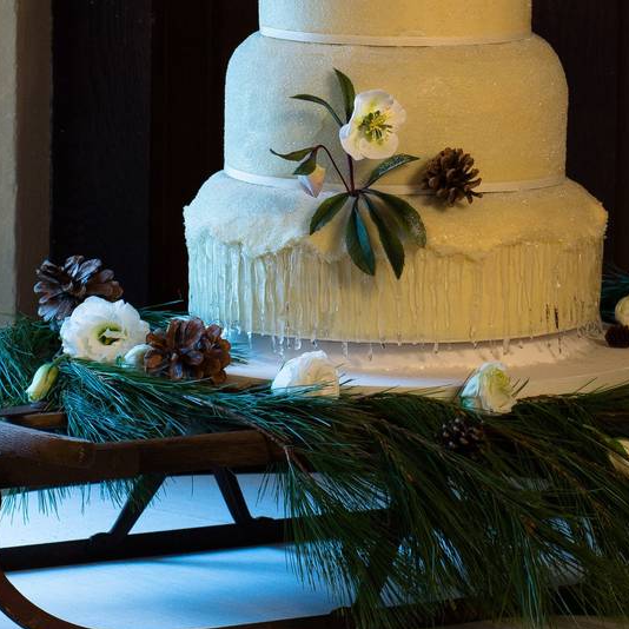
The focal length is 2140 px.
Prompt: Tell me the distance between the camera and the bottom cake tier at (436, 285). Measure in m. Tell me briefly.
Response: Roughly 1.70m from the viewpoint.

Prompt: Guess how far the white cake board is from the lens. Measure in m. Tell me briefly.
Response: It's 1.73m away.

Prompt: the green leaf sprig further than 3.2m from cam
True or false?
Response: false

